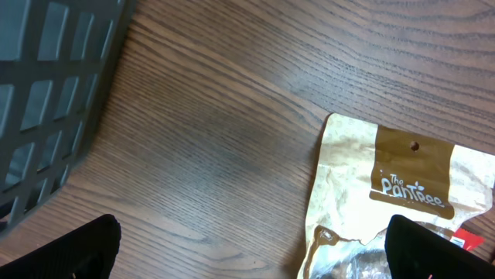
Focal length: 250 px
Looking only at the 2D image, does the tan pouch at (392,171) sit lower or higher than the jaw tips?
In the 2D image, the tan pouch at (392,171) appears higher than the jaw tips.
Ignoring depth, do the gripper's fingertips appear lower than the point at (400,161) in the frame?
Yes.
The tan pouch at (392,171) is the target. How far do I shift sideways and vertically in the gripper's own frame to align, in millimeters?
Go 119 mm to the right and 41 mm down.
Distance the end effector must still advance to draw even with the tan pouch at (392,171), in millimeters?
103 mm ahead.
